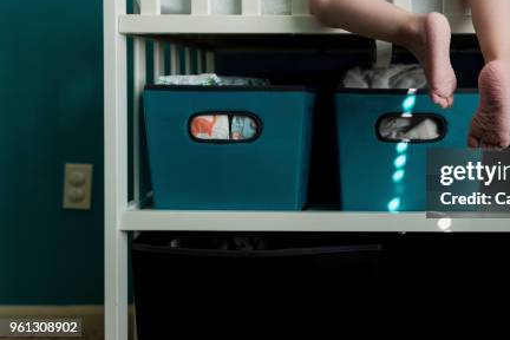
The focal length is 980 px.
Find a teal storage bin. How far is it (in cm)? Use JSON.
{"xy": [229, 159], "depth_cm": 154.7}
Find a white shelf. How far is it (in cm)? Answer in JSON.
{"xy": [393, 220], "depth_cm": 154.5}
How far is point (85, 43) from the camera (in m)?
2.022
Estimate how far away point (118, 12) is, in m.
1.537
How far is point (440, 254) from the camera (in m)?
1.599
